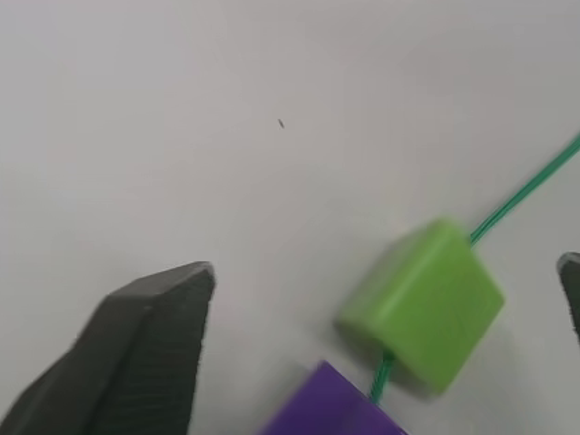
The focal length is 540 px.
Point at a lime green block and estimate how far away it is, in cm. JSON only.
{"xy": [428, 300], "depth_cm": 11.8}
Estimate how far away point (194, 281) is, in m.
0.093
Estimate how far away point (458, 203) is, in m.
0.151
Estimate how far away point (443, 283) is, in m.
0.120
